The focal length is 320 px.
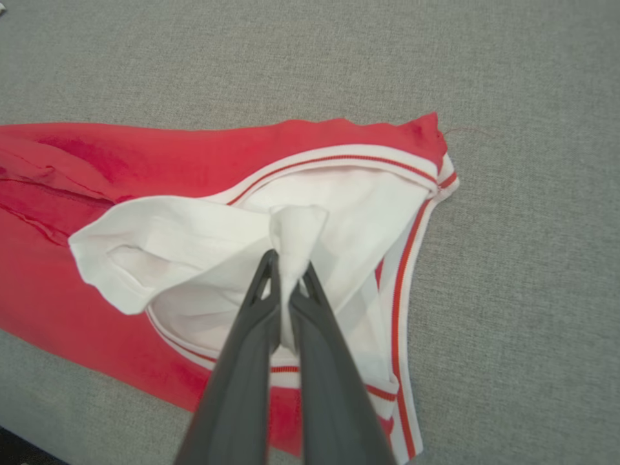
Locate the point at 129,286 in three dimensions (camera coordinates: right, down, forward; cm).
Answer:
(-7.1, 2.1, 11.8)

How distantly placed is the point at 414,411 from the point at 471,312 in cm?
5.7

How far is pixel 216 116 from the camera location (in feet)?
0.70

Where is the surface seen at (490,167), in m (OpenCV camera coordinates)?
(0.102, -0.037, 0.193)

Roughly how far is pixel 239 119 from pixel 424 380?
189 millimetres

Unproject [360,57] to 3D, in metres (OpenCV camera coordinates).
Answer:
(0.034, -0.120, 0.223)

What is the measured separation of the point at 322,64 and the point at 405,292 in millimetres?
161

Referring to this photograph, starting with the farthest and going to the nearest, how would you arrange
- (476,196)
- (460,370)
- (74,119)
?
1. (74,119)
2. (476,196)
3. (460,370)

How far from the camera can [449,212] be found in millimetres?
187

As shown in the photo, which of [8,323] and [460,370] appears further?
[8,323]

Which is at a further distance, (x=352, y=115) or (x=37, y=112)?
(x=37, y=112)

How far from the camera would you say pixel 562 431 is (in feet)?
0.52

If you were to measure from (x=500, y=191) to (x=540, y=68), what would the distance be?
0.306ft

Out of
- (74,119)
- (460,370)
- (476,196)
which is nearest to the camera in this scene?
(460,370)

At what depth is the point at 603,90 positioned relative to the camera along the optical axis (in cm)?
20.6

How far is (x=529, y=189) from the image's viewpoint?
7.44 inches

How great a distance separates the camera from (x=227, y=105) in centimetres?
21.6

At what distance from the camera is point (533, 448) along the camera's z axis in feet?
0.52

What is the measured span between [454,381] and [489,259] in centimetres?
6.5

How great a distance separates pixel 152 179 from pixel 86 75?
0.453ft

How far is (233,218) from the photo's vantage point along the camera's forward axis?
11.4 centimetres

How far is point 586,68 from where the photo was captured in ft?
0.69
